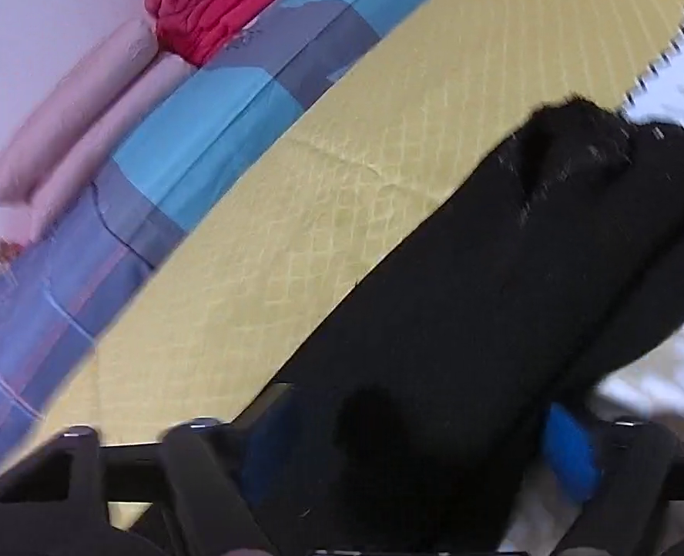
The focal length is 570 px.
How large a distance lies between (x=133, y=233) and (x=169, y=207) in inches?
2.53

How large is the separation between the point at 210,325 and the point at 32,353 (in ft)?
2.045

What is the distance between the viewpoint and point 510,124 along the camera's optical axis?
0.246m

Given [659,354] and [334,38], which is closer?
[659,354]

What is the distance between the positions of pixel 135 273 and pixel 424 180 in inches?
25.05

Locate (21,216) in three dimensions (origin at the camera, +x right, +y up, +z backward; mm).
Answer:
(-823, 146, -1308)

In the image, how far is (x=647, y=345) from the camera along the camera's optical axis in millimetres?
128

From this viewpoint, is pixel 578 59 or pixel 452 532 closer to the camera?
pixel 452 532

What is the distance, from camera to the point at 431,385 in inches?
6.31

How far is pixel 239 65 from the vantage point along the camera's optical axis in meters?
0.899

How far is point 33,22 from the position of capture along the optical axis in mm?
1170

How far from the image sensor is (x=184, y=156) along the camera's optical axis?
0.814 meters

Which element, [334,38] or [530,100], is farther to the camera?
[334,38]

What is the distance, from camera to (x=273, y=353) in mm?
258

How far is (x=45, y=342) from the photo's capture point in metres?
0.780

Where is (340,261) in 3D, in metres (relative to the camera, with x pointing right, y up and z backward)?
(-0.001, 0.008, -0.267)

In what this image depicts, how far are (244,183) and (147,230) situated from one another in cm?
45.0
